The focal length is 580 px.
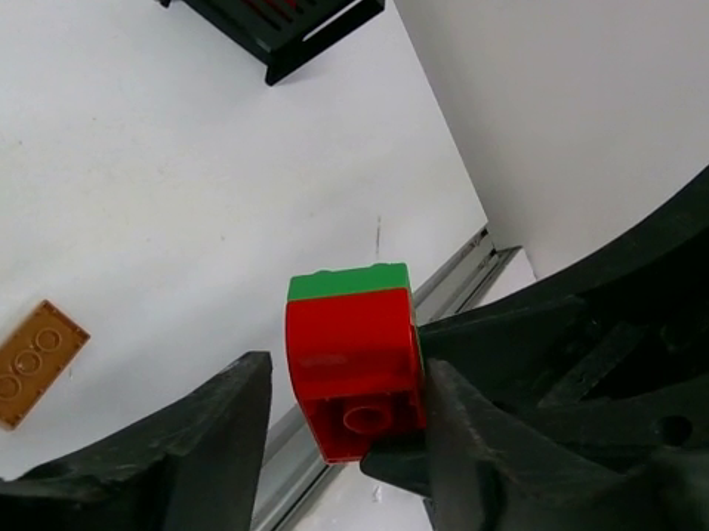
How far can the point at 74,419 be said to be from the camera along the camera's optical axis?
0.320 metres

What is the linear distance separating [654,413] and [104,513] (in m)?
0.121

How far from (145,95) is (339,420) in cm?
32.9

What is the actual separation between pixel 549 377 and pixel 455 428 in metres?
0.104

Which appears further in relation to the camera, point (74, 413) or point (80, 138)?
point (80, 138)

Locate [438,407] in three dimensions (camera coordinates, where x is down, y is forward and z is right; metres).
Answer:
(0.030, 0.120, 0.018)

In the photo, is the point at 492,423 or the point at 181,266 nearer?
the point at 492,423

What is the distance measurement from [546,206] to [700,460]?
0.763 m

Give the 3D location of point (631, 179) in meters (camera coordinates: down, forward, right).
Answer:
(-0.101, 0.685, 0.328)

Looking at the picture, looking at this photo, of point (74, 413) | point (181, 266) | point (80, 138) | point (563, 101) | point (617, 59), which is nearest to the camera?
point (74, 413)

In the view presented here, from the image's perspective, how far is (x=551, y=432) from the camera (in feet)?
0.461

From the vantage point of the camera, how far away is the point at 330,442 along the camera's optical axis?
165mm

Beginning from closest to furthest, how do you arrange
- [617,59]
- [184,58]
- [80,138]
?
[80,138] → [184,58] → [617,59]

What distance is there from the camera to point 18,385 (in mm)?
296

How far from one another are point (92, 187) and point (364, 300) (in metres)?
0.279

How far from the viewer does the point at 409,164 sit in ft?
2.121

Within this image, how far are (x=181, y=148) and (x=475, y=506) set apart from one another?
15.32 inches

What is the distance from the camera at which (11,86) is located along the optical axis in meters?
0.345

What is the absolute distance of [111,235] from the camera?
36.6 cm

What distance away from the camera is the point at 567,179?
72.8cm

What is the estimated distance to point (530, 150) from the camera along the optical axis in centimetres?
74.0

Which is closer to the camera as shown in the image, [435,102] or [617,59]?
[617,59]

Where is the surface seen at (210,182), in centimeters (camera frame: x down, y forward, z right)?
(-6.1, 43.5, -10.5)
